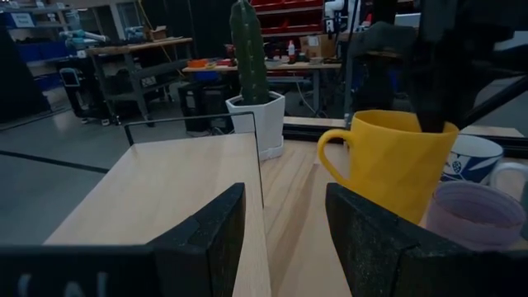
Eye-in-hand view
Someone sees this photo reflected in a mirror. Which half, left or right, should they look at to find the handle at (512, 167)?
left
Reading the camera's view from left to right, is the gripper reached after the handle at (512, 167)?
no
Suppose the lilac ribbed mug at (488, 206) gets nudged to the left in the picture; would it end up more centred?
yes
